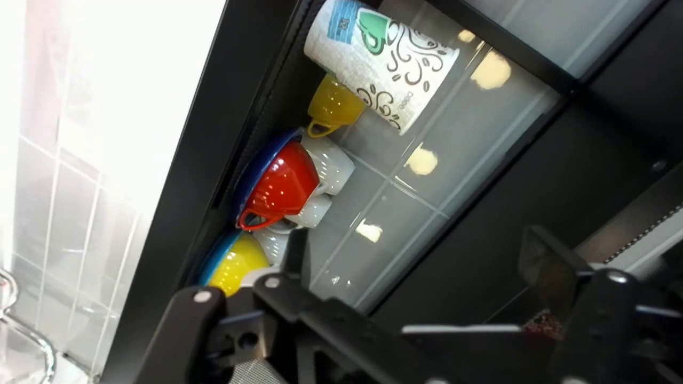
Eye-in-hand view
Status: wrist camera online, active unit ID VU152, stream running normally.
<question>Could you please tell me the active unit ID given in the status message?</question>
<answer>The active unit ID is VU152.</answer>
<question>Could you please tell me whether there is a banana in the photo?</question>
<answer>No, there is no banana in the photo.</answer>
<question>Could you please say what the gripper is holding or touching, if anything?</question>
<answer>The gripper does not appear to be holding anything.</answer>
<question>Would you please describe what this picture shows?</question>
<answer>A tilted view shows colourful cups and a patterned white cylindrical item on a dark-framed shelf against a tiled wall, with black gripper parts in the foreground.</answer>
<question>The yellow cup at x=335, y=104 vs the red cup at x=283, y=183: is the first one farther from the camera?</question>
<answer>yes</answer>
